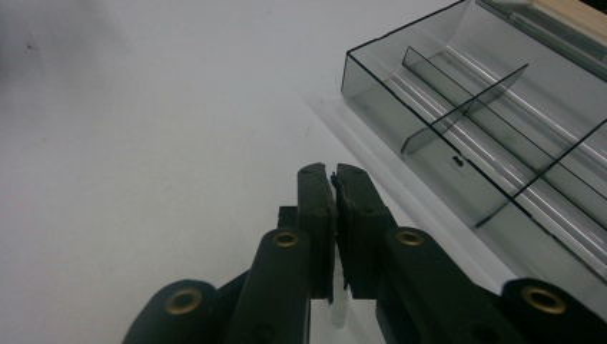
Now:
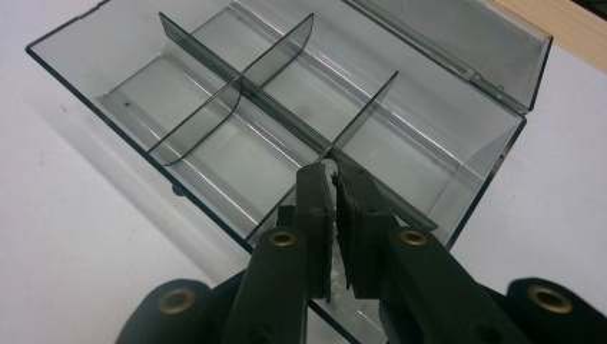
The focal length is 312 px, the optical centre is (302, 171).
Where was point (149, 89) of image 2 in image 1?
[382, 99]
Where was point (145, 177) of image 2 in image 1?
[381, 160]
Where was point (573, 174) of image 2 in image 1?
out of view
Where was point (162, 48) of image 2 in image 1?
[393, 72]
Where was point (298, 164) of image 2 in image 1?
[503, 177]
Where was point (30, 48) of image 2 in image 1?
[350, 52]
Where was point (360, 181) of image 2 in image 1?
on the gripper
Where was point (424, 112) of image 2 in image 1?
out of view
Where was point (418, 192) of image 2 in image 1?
out of view
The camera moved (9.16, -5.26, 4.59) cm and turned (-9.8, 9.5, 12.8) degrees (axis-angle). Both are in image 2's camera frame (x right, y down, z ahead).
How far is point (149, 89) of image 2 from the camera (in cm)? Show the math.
Match in image 1: (382, 99)
Lens distortion: small
Corrected for the turn = (382, 99) rotated by (9.8, -9.5, -12.8) degrees = (308, 32)
Parallax in x = 308 − 149 = 159 px
Pixels from centre = 308 − 302 = 6 px
Depth = (focal length × move right − pixels from centre × move ahead) / parallax = (312 × 9.16 − 6 × 4.59) / 159 = (2857.92 − 27.54) / 159 = 2830.38 / 159 = 17.8 cm
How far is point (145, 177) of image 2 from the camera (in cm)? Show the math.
Match in image 1: (381, 160)
Lens distortion: small
Corrected for the turn = (381, 160) rotated by (9.8, -9.5, -12.8) degrees = (319, 95)
Parallax in x = 319 − 145 = 174 px
Pixels from centre = 319 − 302 = 17 px
Depth = (focal length × move right − pixels from centre × move ahead) / parallax = (312 × 9.16 − 17 × 4.59) / 174 = (2857.92 − 78.03) / 174 = 2779.89 / 174 = 16.0 cm
